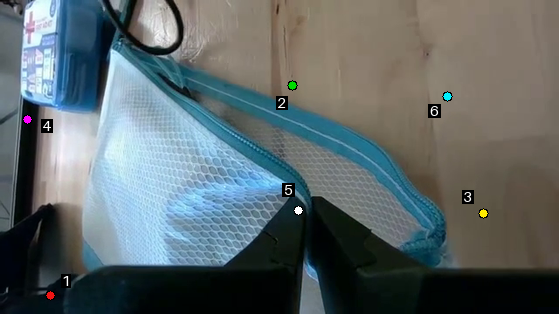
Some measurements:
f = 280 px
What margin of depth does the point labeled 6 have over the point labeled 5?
48 mm

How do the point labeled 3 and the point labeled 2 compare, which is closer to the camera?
the point labeled 3

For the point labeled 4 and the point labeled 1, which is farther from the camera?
the point labeled 4

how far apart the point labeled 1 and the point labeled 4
331 mm

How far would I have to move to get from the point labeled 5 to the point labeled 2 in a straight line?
120 mm

